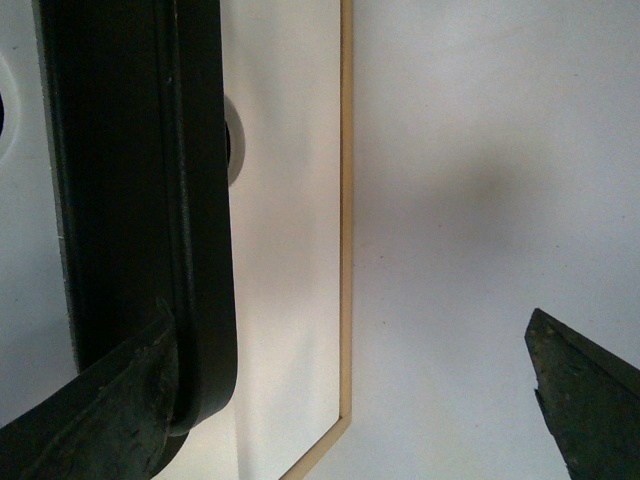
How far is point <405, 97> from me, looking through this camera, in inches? 8.5 inches.
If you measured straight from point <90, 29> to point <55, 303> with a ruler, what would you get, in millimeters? 63 millimeters.
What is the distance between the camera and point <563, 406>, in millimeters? 86 millimeters.
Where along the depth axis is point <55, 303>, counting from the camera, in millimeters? 96 millimeters.
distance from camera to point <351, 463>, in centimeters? 26.2 centimeters.
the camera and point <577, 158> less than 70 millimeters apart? No.
